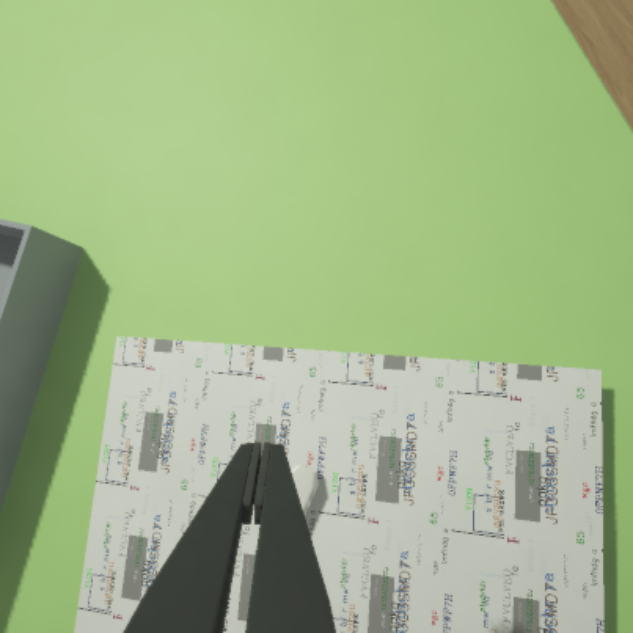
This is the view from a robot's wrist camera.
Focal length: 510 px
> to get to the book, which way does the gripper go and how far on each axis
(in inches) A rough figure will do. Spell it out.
right two inches, then down three inches, then forward three inches
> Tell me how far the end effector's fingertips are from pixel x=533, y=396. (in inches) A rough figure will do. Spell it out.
six inches
